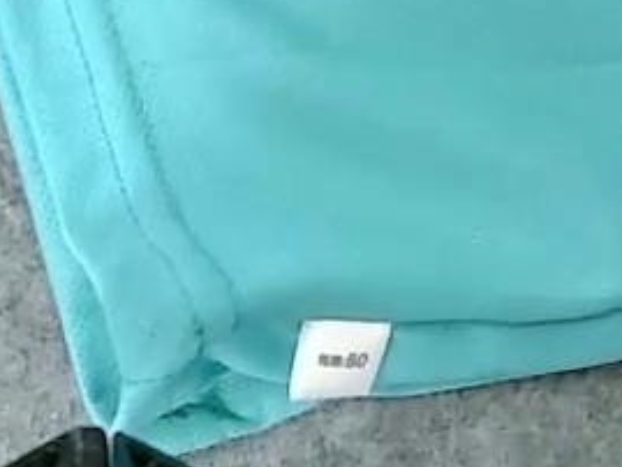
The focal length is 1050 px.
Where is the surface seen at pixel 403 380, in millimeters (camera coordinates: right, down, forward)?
(16, 26, 188)

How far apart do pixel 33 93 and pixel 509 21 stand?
0.279 ft

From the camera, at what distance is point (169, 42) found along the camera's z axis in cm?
18.5

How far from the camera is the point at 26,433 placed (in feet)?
0.625

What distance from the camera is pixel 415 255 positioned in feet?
0.617

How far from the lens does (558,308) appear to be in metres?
0.191

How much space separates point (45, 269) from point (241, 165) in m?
0.041

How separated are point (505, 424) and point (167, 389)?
0.210ft

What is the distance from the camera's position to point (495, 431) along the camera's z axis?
200 millimetres

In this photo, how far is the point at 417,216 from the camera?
0.624 feet

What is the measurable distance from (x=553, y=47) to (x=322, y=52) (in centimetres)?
4.1

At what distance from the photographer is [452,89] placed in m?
0.194

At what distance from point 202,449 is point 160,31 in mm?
77

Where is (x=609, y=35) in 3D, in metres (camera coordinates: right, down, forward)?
(0.052, -0.035, 0.199)

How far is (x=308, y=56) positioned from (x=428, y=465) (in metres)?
0.078

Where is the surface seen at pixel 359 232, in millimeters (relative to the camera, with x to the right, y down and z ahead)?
(8, 0, 187)

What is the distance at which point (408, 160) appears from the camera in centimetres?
19.2

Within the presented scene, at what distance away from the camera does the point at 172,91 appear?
7.29 inches
